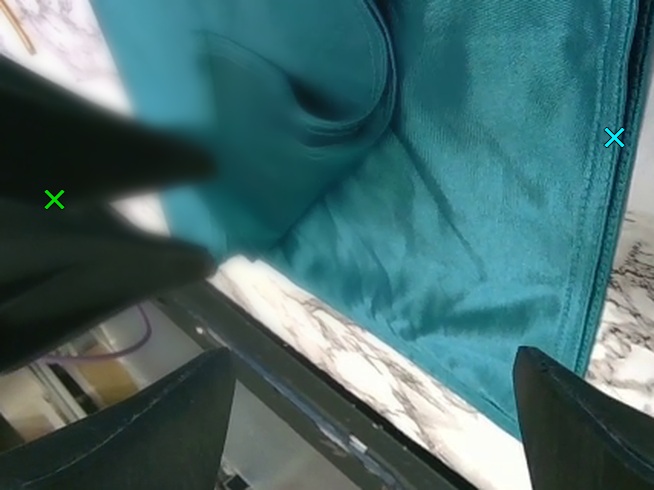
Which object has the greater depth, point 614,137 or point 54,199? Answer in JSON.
{"value": "point 54,199"}
